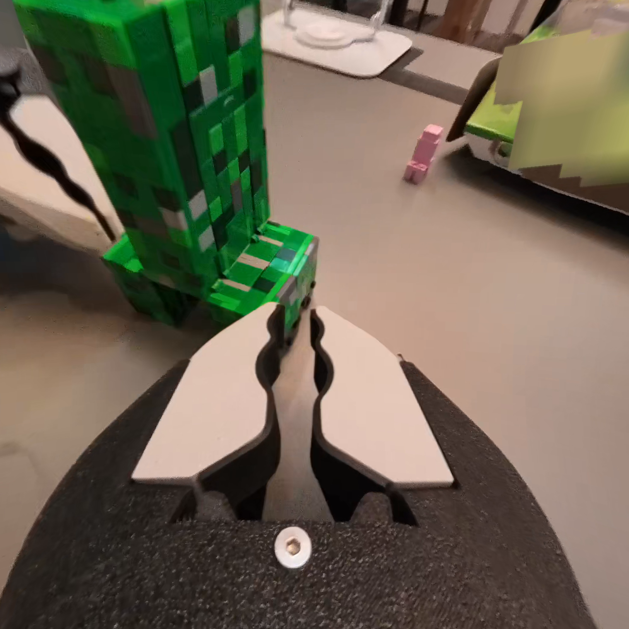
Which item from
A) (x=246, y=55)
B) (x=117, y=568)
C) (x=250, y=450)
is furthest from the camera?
(x=246, y=55)

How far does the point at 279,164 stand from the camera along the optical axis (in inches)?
11.85

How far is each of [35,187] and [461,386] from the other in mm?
250

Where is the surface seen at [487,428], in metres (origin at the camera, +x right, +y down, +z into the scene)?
(0.095, 0.064, 0.174)

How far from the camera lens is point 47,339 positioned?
0.179 m

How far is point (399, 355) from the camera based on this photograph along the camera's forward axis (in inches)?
7.69

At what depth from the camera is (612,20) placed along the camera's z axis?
0.342 metres

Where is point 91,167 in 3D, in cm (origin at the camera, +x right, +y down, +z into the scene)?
(-12.5, -8.1, 17.2)

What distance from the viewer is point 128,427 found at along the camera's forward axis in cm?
6.9

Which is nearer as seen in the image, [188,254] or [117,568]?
[117,568]

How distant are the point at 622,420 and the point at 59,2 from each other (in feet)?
0.954

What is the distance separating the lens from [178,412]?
0.074 metres

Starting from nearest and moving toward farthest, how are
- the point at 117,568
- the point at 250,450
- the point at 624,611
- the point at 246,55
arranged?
the point at 117,568, the point at 250,450, the point at 246,55, the point at 624,611

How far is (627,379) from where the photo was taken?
19.9 centimetres

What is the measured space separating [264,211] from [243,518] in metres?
0.153

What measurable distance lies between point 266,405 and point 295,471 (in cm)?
9.3

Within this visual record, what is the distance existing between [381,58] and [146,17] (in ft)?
1.594

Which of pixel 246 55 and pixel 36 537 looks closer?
pixel 36 537

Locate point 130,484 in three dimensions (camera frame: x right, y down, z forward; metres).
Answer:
(-0.037, 0.034, 0.058)

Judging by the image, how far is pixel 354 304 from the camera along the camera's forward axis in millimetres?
215

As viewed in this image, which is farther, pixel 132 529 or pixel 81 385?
pixel 81 385

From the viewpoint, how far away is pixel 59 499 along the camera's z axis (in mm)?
54

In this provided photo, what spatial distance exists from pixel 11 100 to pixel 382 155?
282 mm
